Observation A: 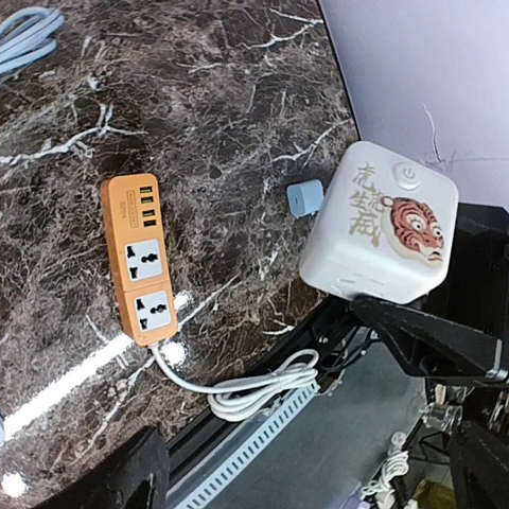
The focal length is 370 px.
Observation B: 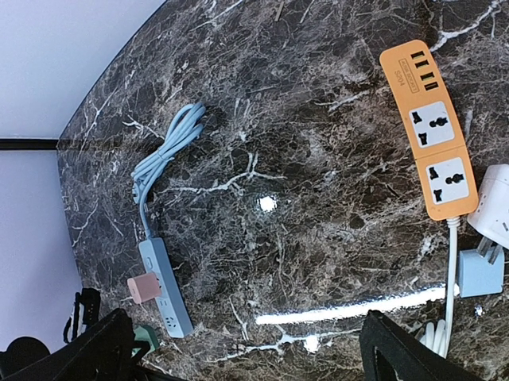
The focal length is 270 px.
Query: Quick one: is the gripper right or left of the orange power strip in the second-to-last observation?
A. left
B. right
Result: B.
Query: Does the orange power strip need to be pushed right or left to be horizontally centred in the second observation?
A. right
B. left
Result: B.
